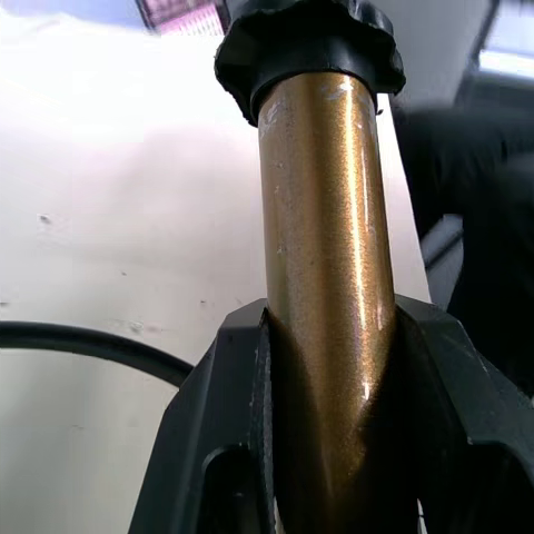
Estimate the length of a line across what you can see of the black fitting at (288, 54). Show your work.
Actual size ~ 3.5 cm
Edges: (216, 71), (392, 30)
Size in pixels = sqrt((392 - 216)**2 + (71 - 30)**2) = 181 px
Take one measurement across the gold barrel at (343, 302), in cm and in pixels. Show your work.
Actual size ~ 2.2 cm
Edges: (269, 306), (393, 300)
Size in pixels = sqrt((393 - 269)**2 + (306 - 300)**2) = 124 px
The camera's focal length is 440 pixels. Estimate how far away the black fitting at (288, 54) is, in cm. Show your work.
Distance from the camera = focal length * actual size / size in pixels = 440 * 3.5 / 181 = 8.5 cm
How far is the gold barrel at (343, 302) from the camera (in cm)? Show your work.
Distance from the camera = focal length * actual size / size in pixels = 440 * 2.2 / 124 = 7.8 cm
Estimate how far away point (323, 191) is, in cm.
7.8
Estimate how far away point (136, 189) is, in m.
0.297
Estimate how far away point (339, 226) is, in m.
0.077
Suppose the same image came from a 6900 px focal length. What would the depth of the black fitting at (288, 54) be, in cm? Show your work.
Distance from the camera = focal length * actual size / size in pixels = 6900 * 3.5 / 181 = 133.4 cm
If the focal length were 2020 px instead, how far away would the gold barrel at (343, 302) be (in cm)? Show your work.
Distance from the camera = focal length * actual size / size in pixels = 2020 * 2.2 / 124 = 35.8 cm
